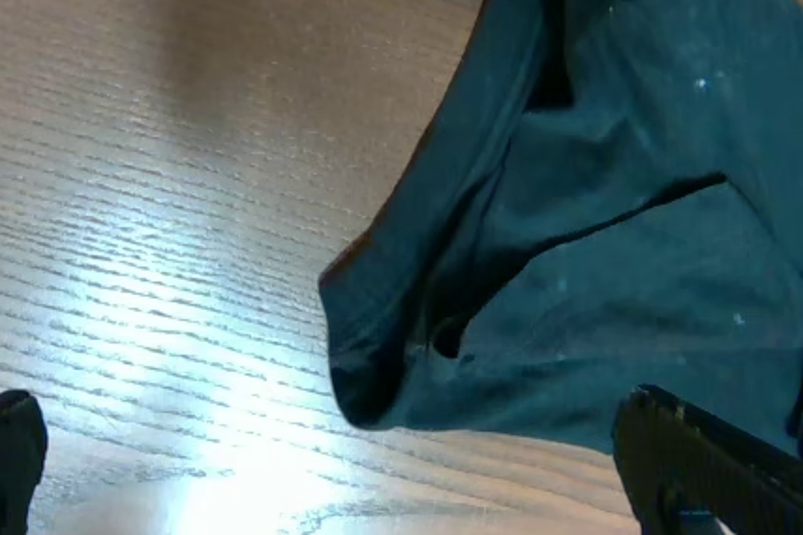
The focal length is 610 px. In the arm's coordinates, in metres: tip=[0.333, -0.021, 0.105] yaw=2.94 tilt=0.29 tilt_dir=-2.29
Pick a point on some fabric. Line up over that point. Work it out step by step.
Fabric: at (636, 231)
Where the gripper would land: (278, 235)
Offset right in the image ≈ 0.132 m
Offset up in the image ≈ -0.002 m
Image right, in the arm's axes = (cos(yaw), sin(yaw)) = (cos(2.94), sin(2.94)) = (-0.980, 0.200)
Image up, in the arm's axes = (-sin(yaw), cos(yaw)) = (-0.200, -0.980)
Move = offset right × image right + offset up × image up = 0.132 × (-0.980, 0.200) + (-0.002) × (-0.200, -0.980) = (-0.129, 0.028) m
Target = tip + move = (0.333, -0.021) + (-0.129, 0.028) = (0.204, 0.007) m
Length of the move = √((-0.129)² + 0.028²) = 0.132 m
Lined up before the move (within 0.02 m)? 0.132 ≥ 0.02, so no
